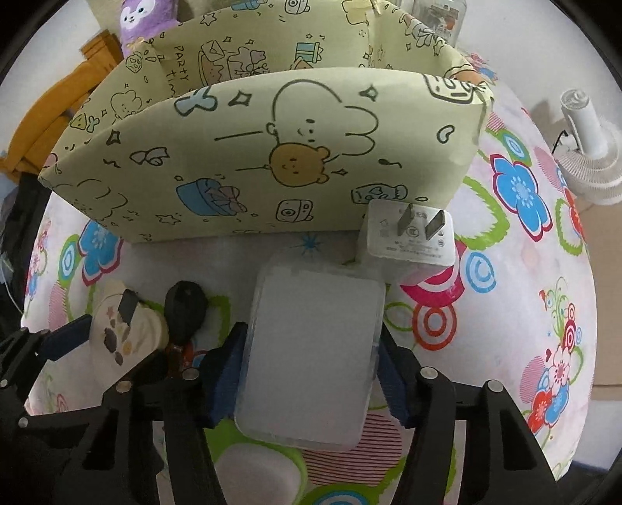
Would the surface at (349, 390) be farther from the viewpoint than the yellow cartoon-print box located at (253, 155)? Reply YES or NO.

YES

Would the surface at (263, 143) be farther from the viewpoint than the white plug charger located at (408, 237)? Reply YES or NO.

NO

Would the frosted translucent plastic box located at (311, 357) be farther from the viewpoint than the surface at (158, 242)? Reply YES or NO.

NO

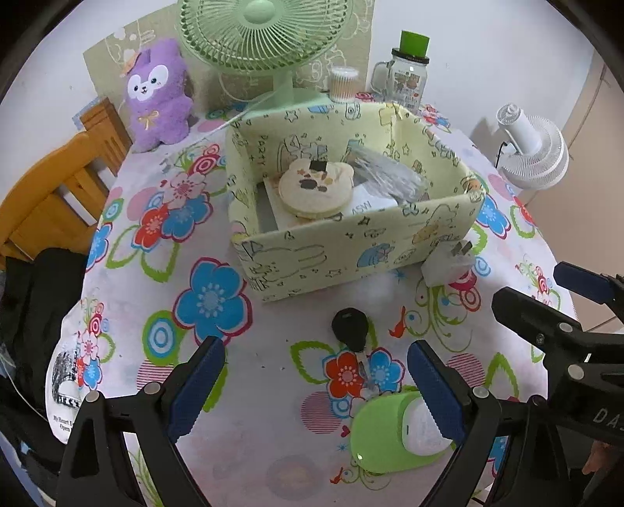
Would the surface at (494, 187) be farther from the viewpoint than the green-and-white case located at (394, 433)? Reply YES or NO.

YES

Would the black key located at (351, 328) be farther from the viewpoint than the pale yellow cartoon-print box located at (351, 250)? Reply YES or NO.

YES

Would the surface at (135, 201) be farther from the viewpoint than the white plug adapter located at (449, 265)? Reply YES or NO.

YES

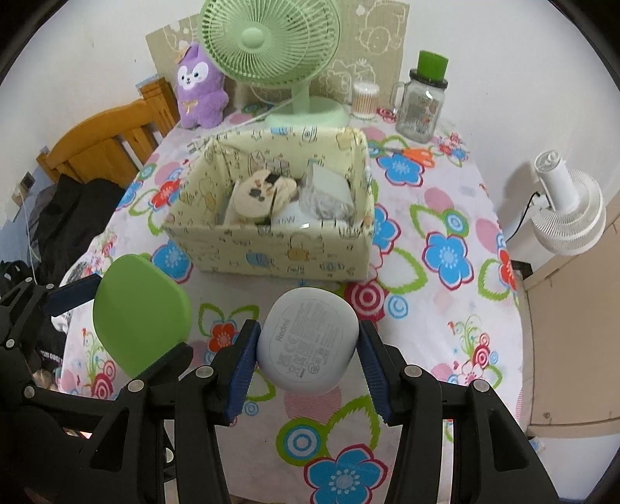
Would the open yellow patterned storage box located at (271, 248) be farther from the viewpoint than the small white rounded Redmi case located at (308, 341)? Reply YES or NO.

YES

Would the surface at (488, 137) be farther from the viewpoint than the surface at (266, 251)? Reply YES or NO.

YES

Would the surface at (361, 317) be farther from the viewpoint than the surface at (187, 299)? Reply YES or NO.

YES

